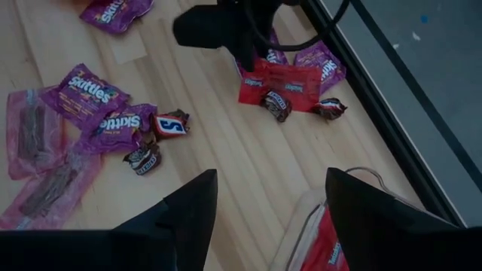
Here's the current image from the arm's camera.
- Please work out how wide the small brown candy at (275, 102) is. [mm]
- 23 millimetres
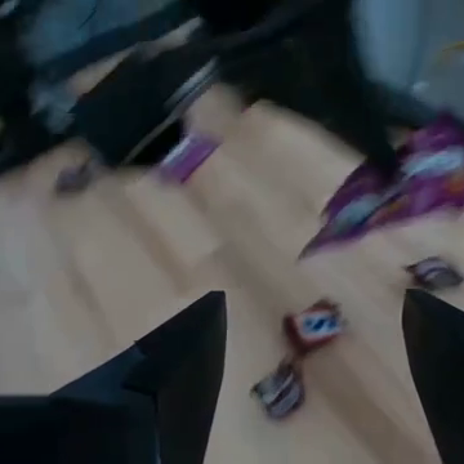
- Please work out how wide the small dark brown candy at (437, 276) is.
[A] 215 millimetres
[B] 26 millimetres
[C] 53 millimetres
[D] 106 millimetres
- B
